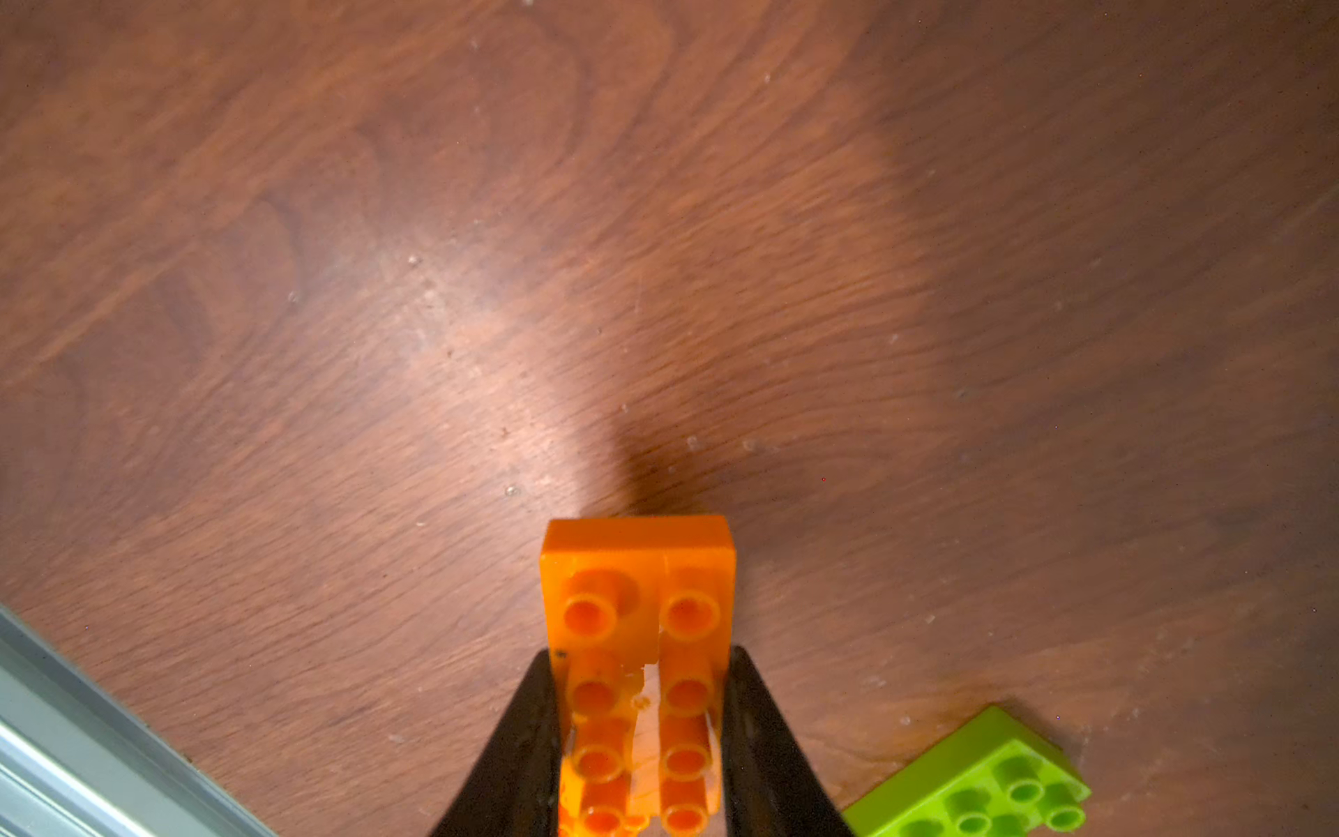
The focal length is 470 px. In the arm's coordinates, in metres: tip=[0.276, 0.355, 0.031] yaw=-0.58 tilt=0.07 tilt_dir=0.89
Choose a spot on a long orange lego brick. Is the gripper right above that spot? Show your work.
Long orange lego brick: pixel (638, 580)
Going straight down, the gripper lands at: (651, 678)
Gap right in the picture ≈ -0.002 m
Gap up in the picture ≈ 0.027 m
Picture right, in the arm's axes = (cos(yaw), sin(yaw)) = (cos(-0.58), sin(-0.58)) = (0.836, -0.548)
Picture up, in the arm's axes = (-sin(yaw), cos(yaw)) = (0.548, 0.836)
Move = gap right × picture right + gap up × picture up = -0.002 × (0.836, -0.548) + 0.027 × (0.548, 0.836) = (0.013, 0.024) m
Target = tip + move = (0.276, 0.355) + (0.013, 0.024) = (0.289, 0.379) m
Length of the move = √(0.013² + 0.024²) = 0.027 m
Lined up (within 0.02 m)? 0.027 ≥ 0.02, so no
